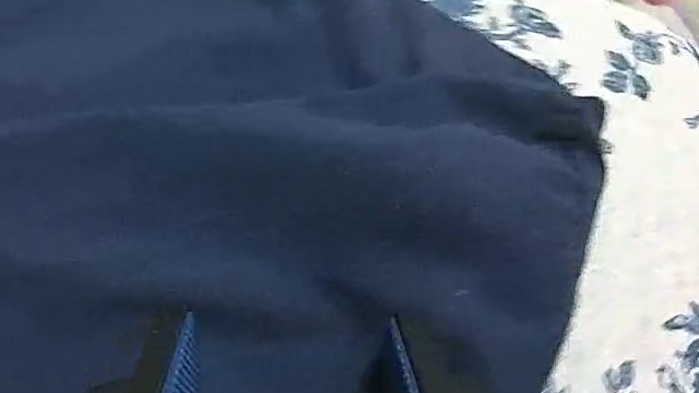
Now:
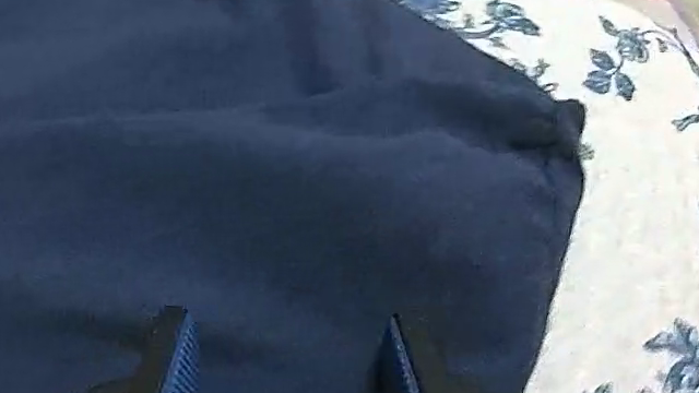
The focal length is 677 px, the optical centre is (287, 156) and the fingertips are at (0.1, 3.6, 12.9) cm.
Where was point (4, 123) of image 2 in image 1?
[51, 115]
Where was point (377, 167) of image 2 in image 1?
[409, 155]
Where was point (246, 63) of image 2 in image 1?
[286, 60]
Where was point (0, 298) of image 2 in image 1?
[48, 284]
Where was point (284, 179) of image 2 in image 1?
[325, 168]
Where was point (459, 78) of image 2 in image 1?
[486, 75]
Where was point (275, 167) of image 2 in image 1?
[311, 156]
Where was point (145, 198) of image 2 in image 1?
[190, 186]
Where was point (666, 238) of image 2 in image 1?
[681, 228]
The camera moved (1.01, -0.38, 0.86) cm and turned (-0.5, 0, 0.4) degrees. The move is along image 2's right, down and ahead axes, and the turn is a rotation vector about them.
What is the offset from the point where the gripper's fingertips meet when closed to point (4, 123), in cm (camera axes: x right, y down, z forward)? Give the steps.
Match in image 1: (51, 115)
Lens distortion: too large to triangulate
Estimated depth: about 16.5 cm
Right of the camera: about -7.3 cm
Down from the camera: about -0.8 cm
From the fingertips = (right, down, depth) - fingertips = (-7.3, -0.8, 16.5) - (0.1, 3.6, 12.9) = (-7.4, -4.4, 3.6) cm
Between the fingers? no
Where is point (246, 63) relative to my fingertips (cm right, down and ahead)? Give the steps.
Match in image 1: (286, 60)
Lens distortion: small
Corrected for the turn = (286, 60) rotated by (0.5, 0, -0.4) degrees = (285, 54)
Shift in x = 285 - 246 = 39 px
Pixels from centre = 285 - 287 = -2 px
Depth = (focal length * move right - pixels from centre * move ahead) / shift = (677 * 1.01 - (-2) * 0.86) / 39 = (683.77 - (-1.72)) / 39 = 685.49 / 39 = 17.6 cm
Right of the camera = (x - centre x) * depth / focal length = (246 - 287) * 17.6 / 677 = -1.1 cm
Down from the camera = (y - centre y) * depth / focal length = (63 - 156) * 17.6 / 677 = -2.4 cm
From the fingertips = (right, down, depth) - fingertips = (-1.1, -2.4, 17.6) - (0.1, 3.6, 12.9) = (-1.2, -6.0, 4.7) cm
Between the fingers? no
